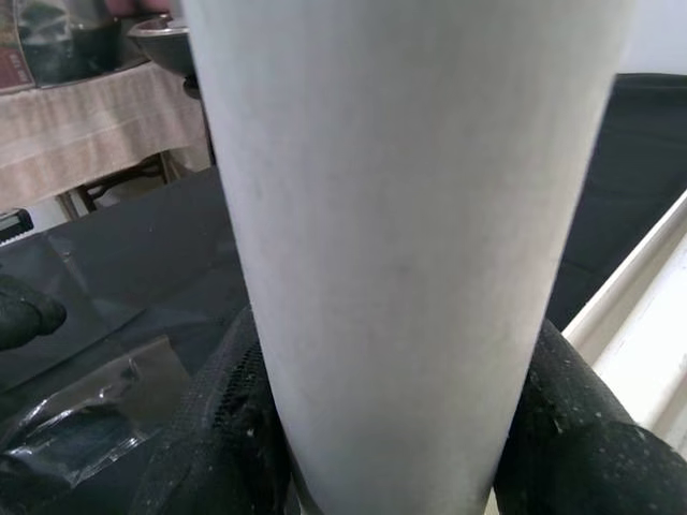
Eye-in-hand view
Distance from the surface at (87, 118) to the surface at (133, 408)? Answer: 82.2 centimeters
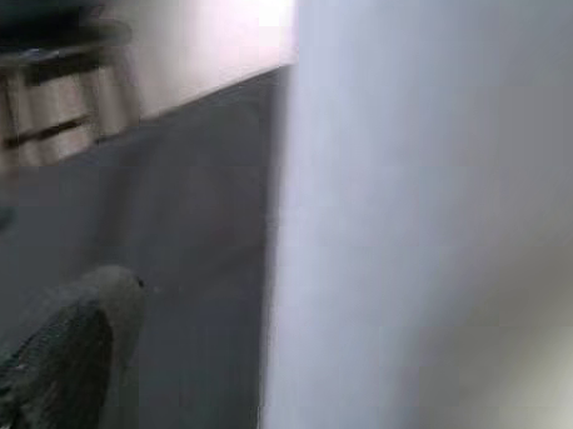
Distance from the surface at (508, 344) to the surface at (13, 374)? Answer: 5.8 centimeters
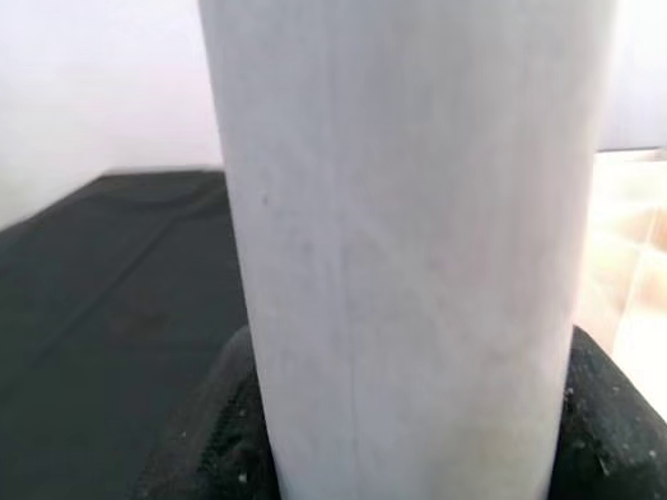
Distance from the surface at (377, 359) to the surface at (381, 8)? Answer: 3.3 centimeters
